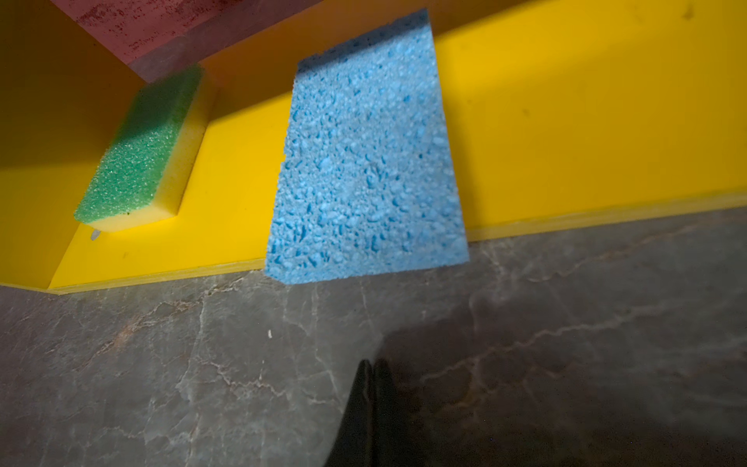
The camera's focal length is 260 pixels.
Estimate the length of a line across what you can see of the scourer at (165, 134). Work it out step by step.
Real span ~ 12.1 cm
Edge pixels: (117, 230), (199, 67)
Apparent span = sqrt((199 - 117)**2 + (230 - 67)**2) = 182 px
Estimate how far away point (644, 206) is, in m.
0.08
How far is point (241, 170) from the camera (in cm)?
15.9
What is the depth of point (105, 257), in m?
0.18
